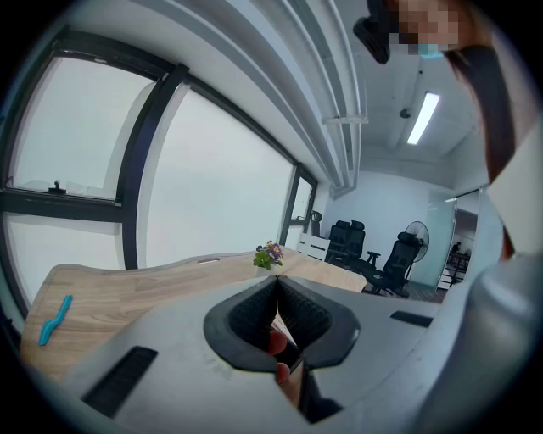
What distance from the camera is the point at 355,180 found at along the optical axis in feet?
8.056

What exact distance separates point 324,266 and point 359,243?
1868 mm

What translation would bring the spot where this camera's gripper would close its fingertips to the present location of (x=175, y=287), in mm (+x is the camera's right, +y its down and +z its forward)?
(-339, 191, 220)

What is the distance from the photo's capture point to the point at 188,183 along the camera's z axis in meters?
0.748

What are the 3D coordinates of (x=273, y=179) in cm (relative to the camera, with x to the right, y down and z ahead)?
(-0.5, -42.2, 147.3)

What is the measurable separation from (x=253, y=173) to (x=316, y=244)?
1.038 meters

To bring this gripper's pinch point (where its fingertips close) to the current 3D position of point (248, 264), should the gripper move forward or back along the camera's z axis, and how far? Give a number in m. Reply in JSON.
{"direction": "forward", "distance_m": 0.545}

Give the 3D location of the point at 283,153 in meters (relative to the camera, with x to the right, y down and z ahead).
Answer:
(0.116, -0.735, 1.442)

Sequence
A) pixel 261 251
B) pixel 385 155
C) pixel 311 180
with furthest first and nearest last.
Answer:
pixel 385 155
pixel 311 180
pixel 261 251

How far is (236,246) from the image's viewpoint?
1218mm

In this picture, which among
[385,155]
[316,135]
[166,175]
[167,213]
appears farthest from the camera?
[385,155]

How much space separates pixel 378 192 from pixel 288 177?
98.94 inches

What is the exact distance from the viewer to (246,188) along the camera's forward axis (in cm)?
117.1

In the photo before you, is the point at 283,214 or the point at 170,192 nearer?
the point at 170,192

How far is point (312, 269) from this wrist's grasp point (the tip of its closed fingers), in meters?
0.746

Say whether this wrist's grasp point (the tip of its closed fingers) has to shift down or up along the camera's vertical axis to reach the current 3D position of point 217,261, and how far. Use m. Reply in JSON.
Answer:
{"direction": "down", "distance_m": 0.184}

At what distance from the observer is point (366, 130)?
7.432 feet

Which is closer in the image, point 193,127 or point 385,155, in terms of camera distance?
point 193,127

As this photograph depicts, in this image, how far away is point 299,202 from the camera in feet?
6.947

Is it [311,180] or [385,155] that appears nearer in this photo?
[311,180]

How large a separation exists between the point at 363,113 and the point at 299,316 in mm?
1410

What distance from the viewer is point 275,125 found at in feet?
3.260

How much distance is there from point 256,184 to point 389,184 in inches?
128.89

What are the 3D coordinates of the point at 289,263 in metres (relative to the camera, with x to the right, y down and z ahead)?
(0.101, 0.312, 0.791)

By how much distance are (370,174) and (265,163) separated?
295.4cm

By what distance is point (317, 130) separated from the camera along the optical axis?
3.954 feet

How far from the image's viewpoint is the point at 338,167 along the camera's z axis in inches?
79.65
